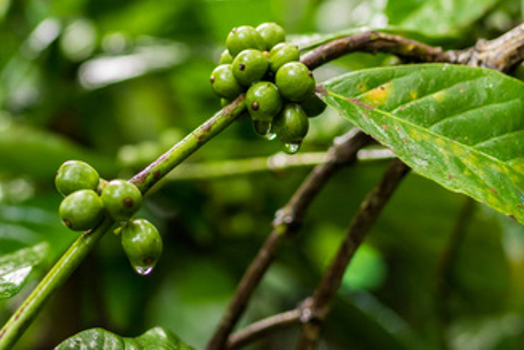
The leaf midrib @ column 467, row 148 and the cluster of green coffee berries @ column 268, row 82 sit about 6.0 centimeters from each other.
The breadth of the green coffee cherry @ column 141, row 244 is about 1.0 centimeters.
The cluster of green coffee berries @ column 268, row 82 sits 26.6 centimeters from the camera.
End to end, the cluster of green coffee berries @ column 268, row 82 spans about 3.5 centimeters.
